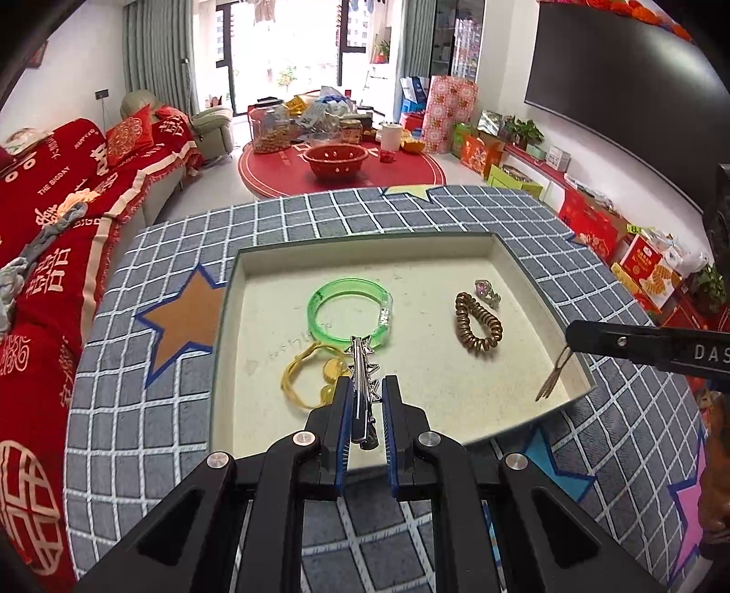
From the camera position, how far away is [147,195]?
97.0 cm

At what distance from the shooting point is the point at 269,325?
0.780ft

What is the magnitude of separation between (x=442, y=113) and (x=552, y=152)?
99.0 centimetres

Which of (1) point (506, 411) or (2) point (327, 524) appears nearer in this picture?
(2) point (327, 524)

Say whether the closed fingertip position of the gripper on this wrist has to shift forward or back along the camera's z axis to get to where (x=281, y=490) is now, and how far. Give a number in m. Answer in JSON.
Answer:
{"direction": "back", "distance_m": 0.073}

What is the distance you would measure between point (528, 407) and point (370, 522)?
15.1cm

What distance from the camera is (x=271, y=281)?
274mm

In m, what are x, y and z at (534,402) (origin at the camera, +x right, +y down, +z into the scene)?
(0.138, 0.075, 0.198)

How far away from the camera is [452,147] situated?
2201mm

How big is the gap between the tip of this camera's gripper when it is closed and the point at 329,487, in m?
0.067

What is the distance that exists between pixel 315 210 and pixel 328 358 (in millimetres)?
244

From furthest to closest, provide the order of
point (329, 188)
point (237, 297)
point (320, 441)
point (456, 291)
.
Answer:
1. point (329, 188)
2. point (456, 291)
3. point (237, 297)
4. point (320, 441)

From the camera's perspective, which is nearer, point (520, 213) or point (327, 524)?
point (327, 524)

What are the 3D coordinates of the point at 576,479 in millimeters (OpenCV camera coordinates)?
(169, 136, 150)

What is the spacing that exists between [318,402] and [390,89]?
3756mm

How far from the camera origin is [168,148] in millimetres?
1203

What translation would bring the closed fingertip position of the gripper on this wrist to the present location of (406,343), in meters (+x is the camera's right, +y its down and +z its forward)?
(0.032, -0.009, 0.100)

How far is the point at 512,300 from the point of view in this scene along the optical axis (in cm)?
27.4

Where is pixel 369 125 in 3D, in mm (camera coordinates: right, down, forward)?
(6, -802, 1018)

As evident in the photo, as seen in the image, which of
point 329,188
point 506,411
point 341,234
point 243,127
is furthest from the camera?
point 243,127

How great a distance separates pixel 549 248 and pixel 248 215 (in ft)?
1.480

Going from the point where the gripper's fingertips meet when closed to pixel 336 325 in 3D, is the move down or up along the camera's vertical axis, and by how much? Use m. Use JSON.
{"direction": "up", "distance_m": 0.023}

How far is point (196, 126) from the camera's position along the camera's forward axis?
151.2cm

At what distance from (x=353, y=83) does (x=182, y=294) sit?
4761 millimetres

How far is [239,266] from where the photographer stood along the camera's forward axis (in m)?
0.256

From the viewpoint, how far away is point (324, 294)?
254 millimetres
